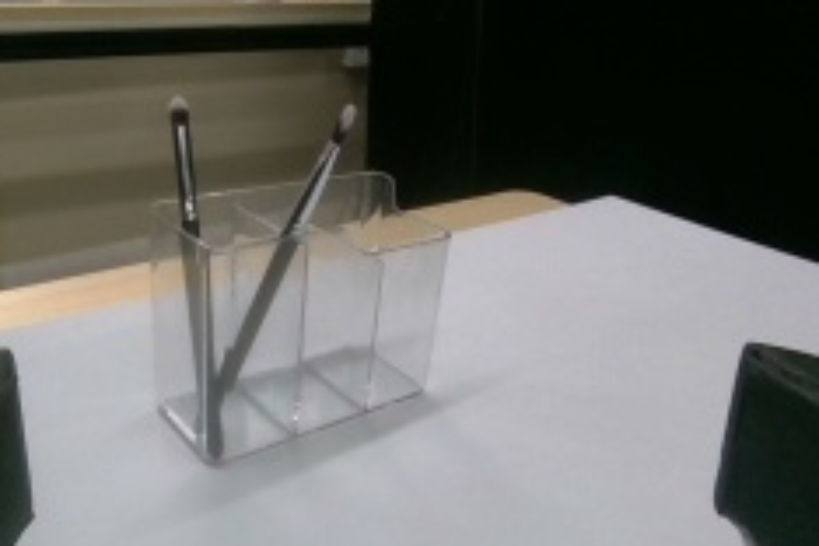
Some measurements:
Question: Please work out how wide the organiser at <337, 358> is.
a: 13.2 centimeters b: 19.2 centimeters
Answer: a

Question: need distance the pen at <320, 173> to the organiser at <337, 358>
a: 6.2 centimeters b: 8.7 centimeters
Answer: b

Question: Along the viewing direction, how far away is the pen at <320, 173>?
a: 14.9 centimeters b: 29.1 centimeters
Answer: b

